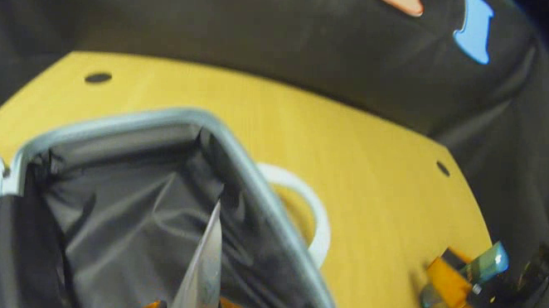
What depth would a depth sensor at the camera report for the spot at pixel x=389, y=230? Estimated at 36.9 centimeters.
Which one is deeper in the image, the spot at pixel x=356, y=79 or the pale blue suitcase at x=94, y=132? That would be the spot at pixel x=356, y=79.
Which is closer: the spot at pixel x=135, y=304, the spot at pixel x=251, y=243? The spot at pixel x=135, y=304 sits closer.
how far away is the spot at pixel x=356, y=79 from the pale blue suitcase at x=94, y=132 53.1 centimeters
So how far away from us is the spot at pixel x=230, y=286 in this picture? It's about 20.4 centimeters away.
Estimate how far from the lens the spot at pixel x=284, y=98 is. Maybe 54.5 centimeters.
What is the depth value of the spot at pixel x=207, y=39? Looks like 48.3 centimeters.
